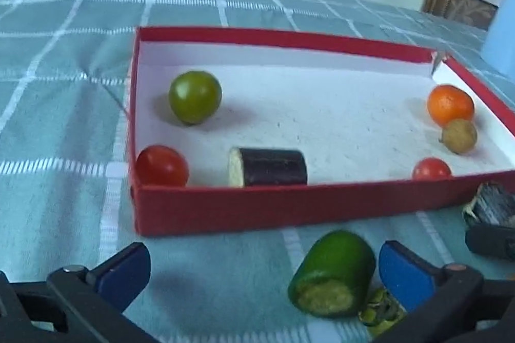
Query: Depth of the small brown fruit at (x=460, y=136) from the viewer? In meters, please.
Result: 0.273 metres
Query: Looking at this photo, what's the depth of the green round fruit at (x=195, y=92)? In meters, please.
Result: 0.232 metres
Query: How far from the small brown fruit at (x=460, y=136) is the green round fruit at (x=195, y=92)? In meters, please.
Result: 0.202 metres
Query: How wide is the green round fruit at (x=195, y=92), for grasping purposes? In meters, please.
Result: 0.035 metres
